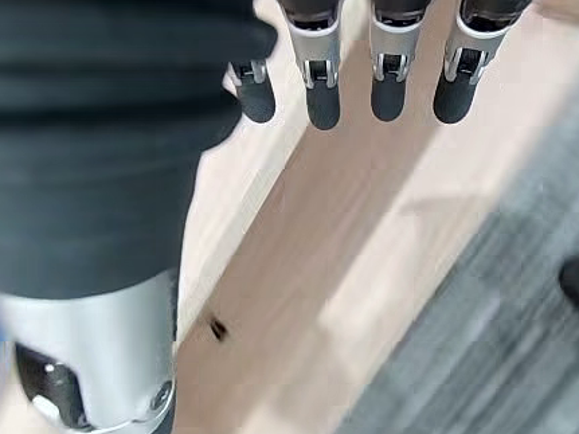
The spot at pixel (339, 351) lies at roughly 60.6cm from the camera.
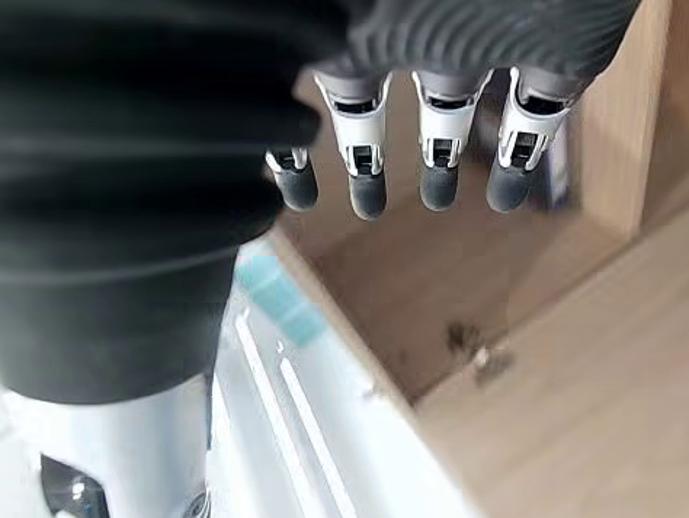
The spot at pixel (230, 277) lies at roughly 7.4cm from the camera.
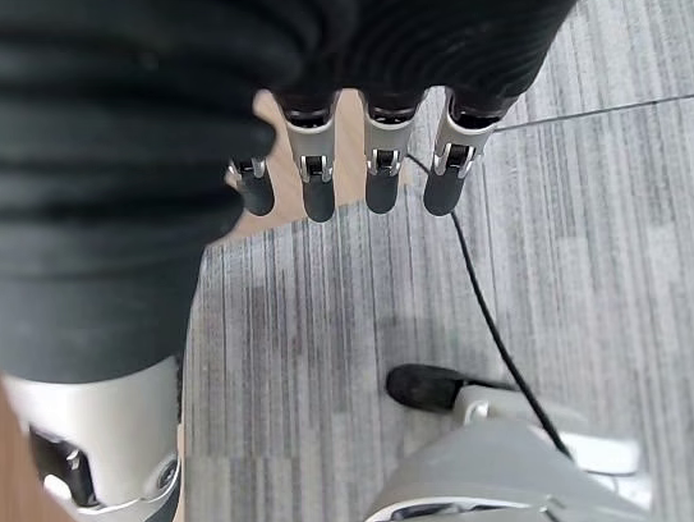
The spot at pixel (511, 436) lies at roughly 21.6cm from the camera.
